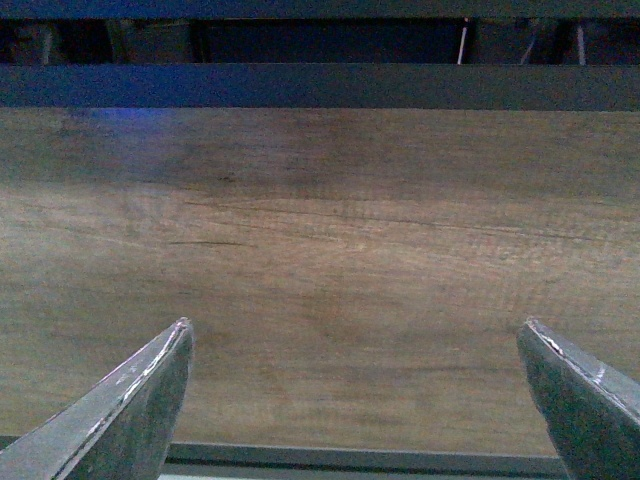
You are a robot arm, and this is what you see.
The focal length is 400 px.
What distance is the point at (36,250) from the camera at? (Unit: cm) 37.0
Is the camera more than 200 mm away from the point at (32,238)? Yep.
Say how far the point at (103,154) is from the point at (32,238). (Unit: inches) 4.7
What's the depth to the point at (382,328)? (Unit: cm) 39.4
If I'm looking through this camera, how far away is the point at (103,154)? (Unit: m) 0.323
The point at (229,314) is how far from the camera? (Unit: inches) 15.6
